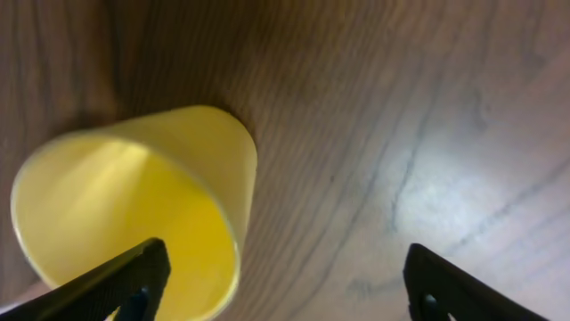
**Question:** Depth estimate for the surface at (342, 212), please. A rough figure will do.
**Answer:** I'd say 0.17 m.

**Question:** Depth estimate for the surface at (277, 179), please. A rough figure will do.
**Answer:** I'd say 0.17 m.

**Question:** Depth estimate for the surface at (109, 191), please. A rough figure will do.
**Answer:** I'd say 0.12 m.

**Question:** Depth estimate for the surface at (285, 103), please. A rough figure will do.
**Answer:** I'd say 0.15 m.

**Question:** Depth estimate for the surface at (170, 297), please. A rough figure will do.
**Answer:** I'd say 0.11 m.

